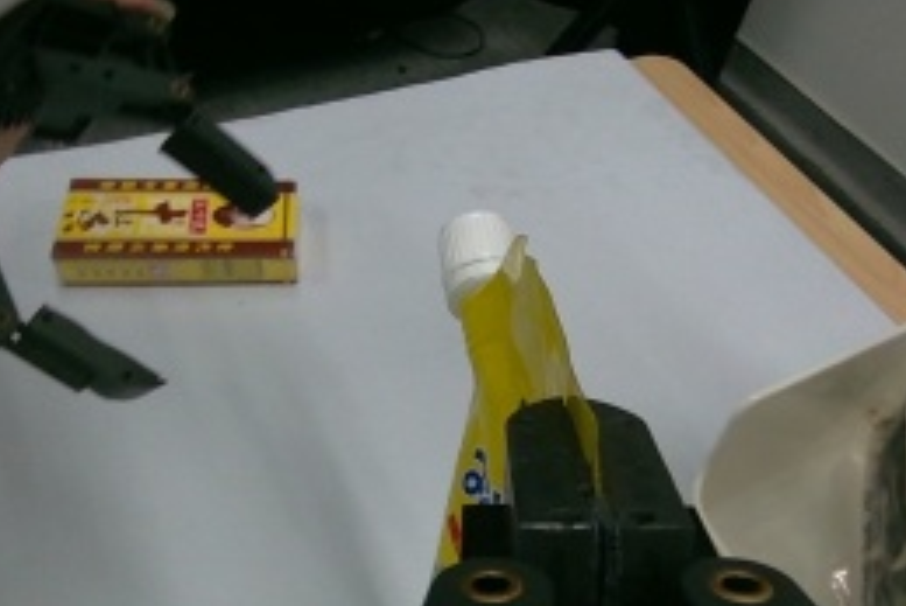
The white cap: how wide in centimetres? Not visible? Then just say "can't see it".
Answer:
2.1
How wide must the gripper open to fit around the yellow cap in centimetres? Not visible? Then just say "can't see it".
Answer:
can't see it
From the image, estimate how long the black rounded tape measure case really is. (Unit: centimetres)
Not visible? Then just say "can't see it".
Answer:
can't see it
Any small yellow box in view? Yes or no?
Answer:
yes
